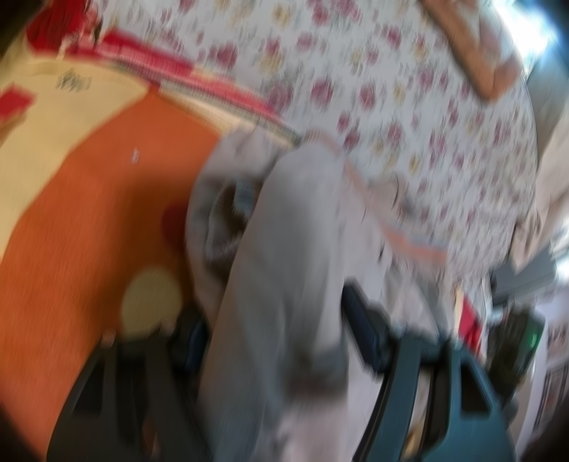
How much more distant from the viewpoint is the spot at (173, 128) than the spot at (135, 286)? About 5.9cm.
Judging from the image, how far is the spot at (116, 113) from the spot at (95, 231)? About 10.0cm.
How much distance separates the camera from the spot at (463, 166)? About 29.5cm.
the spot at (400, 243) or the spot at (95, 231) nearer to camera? The spot at (95, 231).
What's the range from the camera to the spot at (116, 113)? About 11.2cm.
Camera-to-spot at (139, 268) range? About 9.2cm.
